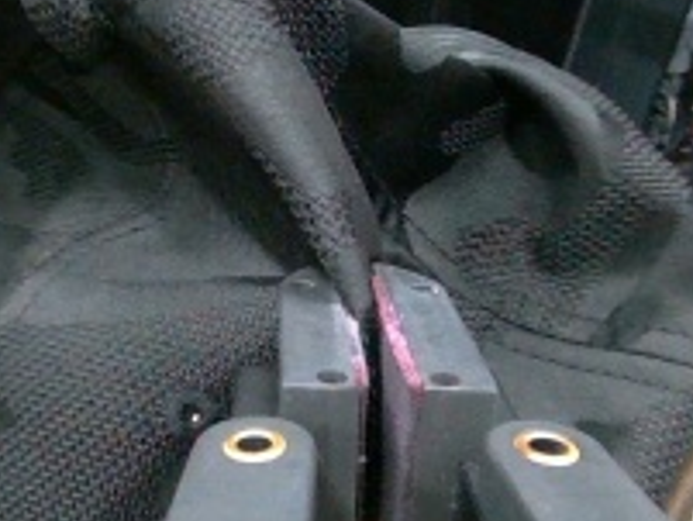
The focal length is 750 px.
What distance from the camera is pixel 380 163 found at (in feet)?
0.501

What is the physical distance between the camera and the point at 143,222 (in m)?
0.121

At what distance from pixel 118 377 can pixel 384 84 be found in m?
0.075

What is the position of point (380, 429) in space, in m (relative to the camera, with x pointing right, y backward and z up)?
(0.004, -0.091, -0.021)

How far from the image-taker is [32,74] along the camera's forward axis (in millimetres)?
127

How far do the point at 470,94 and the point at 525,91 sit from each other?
0.010 meters

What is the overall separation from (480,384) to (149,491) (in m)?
0.044

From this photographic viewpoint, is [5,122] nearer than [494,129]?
Yes

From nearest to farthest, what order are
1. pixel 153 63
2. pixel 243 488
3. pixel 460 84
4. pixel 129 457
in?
pixel 243 488, pixel 129 457, pixel 153 63, pixel 460 84

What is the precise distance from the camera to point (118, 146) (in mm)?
126

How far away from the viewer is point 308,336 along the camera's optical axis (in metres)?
0.089

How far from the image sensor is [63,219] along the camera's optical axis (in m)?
0.124

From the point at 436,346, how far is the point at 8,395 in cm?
5.5

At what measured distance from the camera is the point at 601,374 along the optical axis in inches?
4.72

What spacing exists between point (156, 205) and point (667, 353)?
8.5cm

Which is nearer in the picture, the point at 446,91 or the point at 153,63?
the point at 153,63

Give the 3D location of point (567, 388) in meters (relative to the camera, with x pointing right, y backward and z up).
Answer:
(0.034, -0.118, -0.020)

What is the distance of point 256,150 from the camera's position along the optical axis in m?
0.103

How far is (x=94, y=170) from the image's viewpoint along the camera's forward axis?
12.7 centimetres

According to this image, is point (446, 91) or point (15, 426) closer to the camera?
point (15, 426)

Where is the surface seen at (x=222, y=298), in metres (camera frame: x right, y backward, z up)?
(-0.018, -0.107, -0.006)

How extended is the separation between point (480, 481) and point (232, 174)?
0.202 feet

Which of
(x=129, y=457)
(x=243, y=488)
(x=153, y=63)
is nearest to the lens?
(x=243, y=488)
